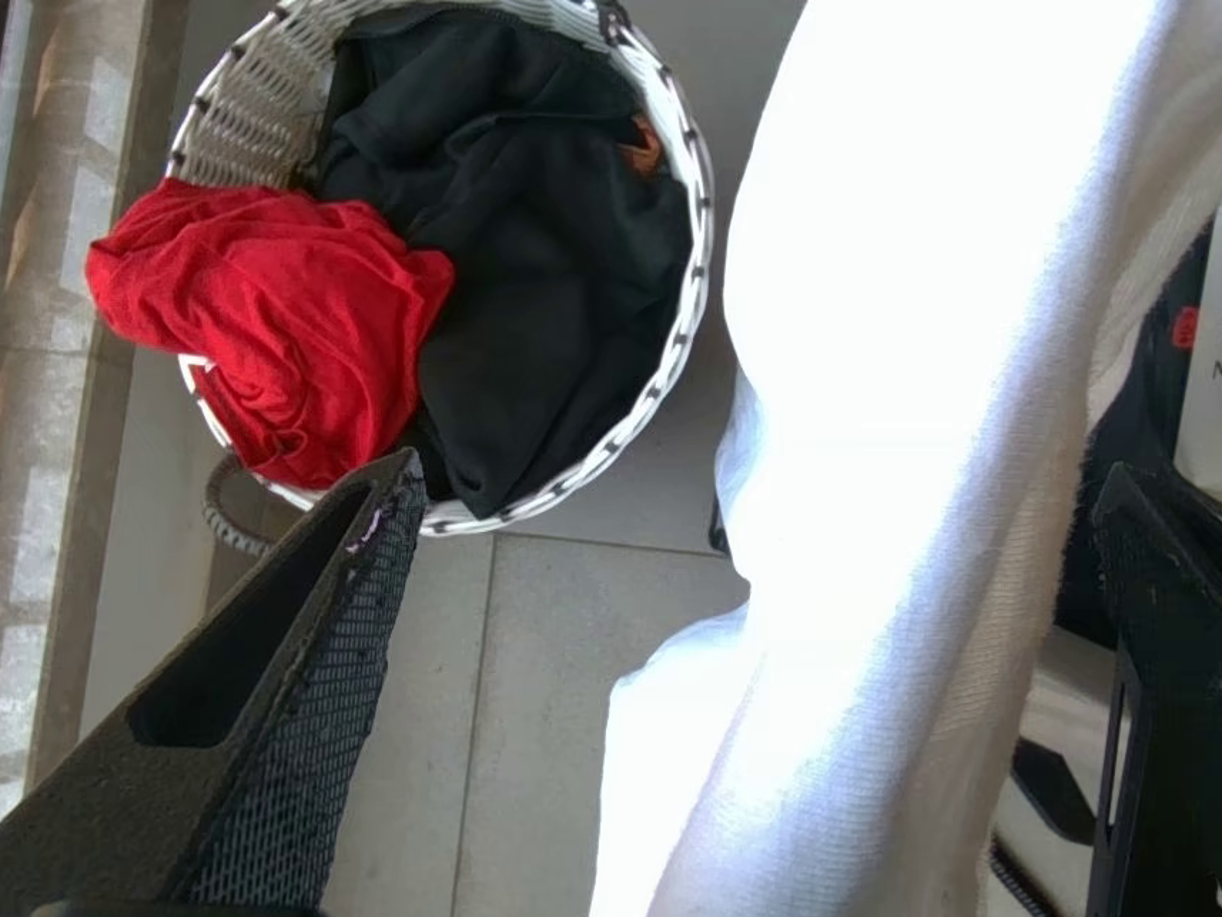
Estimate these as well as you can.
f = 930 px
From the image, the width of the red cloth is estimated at 23.1 cm.
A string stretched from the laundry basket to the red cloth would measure 26.6 cm.
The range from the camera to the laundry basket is 62.4 cm.
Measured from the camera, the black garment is 63.1 cm away.
